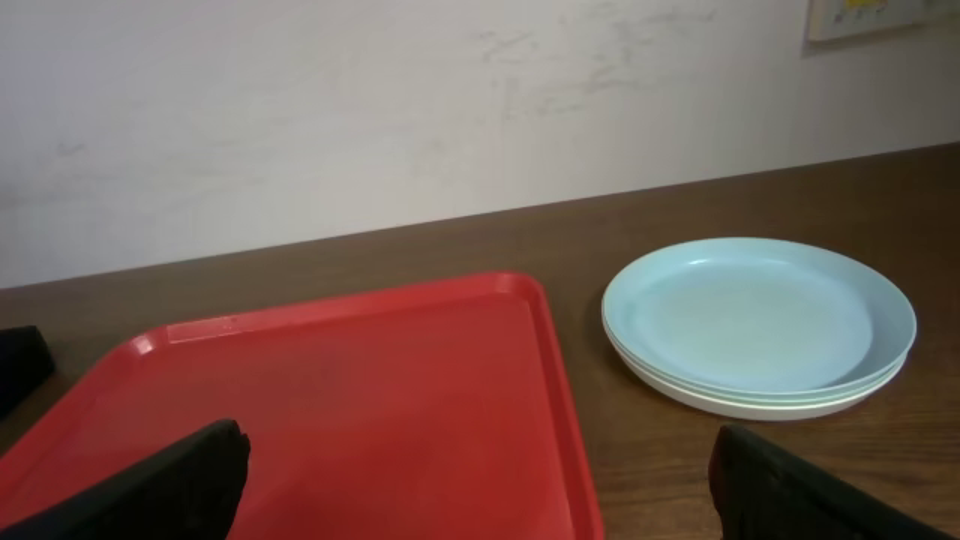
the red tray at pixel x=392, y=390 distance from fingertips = 0.28 meters.
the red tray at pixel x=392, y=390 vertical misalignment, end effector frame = 0.16 meters down.
